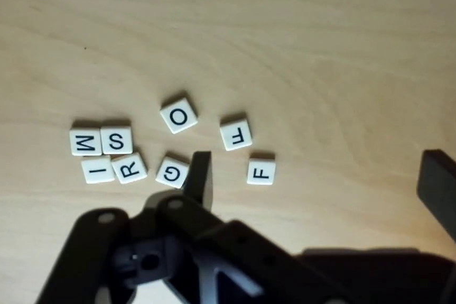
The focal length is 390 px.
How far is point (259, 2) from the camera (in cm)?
22.9
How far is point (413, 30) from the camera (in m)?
0.245
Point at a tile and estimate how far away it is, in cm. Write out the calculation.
Location: (84, 136)
Endpoints: (70, 142), (100, 142)
Size in the image = 100 - 70 = 30 px
True size ≈ 1.9 cm
Depth = focal length × true size / size in the image = 390 × 1.9 / 30 = 24.7 cm
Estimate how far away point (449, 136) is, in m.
0.278
